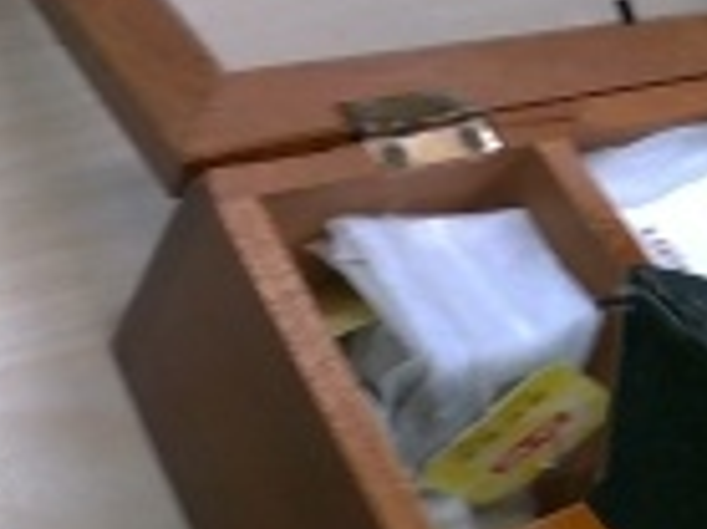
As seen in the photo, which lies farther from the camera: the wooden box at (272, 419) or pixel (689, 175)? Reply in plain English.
That's pixel (689, 175).
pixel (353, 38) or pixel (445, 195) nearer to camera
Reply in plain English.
Pixel (445, 195) sits closer.
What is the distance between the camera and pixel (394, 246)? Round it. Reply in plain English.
It's 17cm away.
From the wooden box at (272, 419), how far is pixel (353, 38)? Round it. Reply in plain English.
My estimate is 14cm.
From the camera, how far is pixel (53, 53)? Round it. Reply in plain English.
About 23cm from the camera.
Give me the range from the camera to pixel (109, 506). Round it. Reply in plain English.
I'd say 17cm.
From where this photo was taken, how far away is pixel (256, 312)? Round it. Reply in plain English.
Depth: 15cm.
